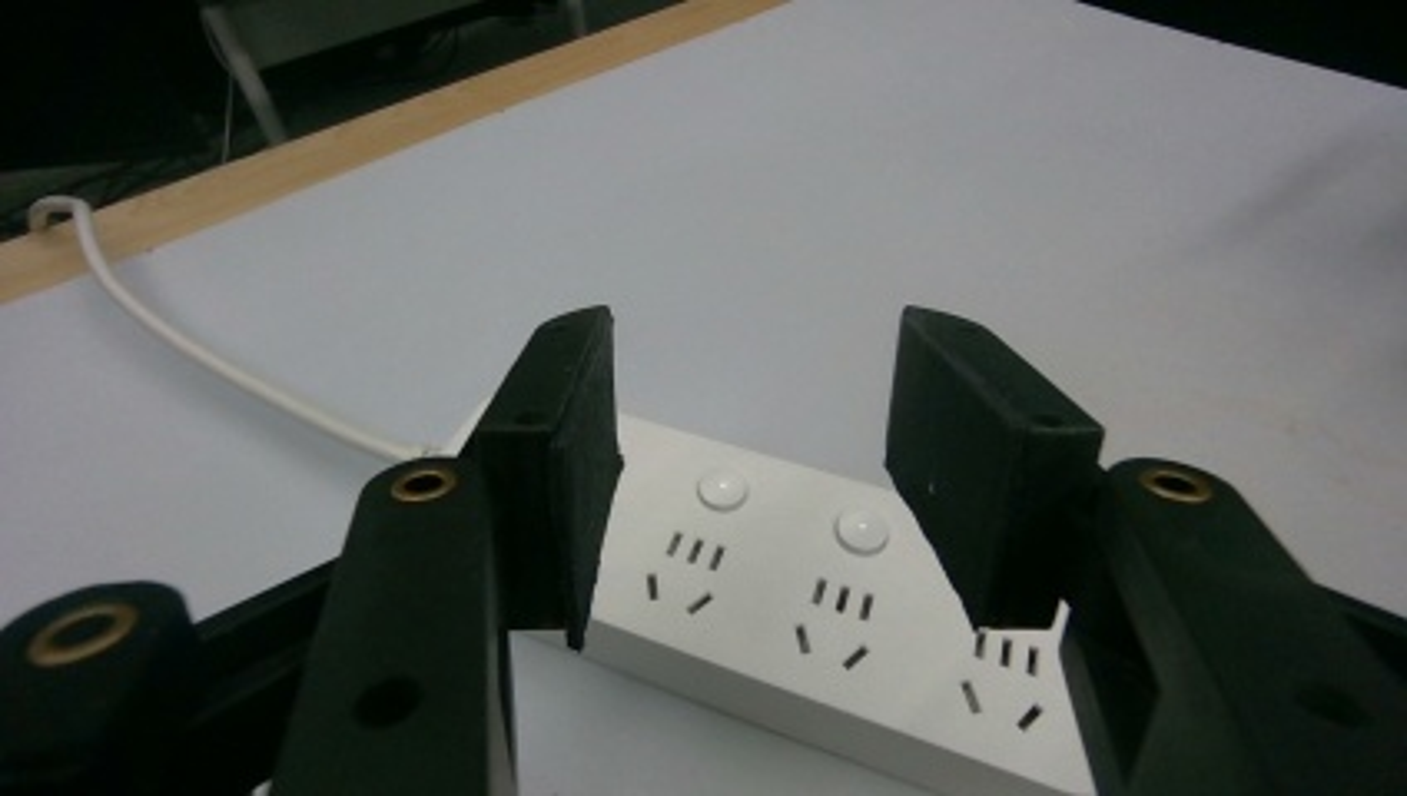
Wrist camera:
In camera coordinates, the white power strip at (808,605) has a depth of 19.2 cm.
